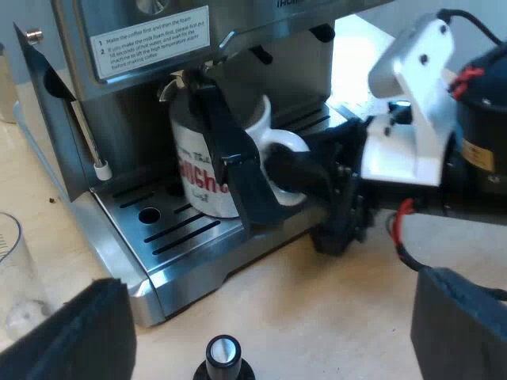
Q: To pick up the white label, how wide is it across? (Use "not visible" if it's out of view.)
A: 0.9 in
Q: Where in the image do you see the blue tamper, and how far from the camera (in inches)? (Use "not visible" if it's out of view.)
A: not visible
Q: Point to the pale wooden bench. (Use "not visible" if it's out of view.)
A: (318, 301)
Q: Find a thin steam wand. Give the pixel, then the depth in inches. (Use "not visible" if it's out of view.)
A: (85, 131), 15.2 in
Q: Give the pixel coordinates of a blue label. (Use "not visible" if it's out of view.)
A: not visible
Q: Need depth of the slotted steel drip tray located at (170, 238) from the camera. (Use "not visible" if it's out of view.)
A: 16.3 in
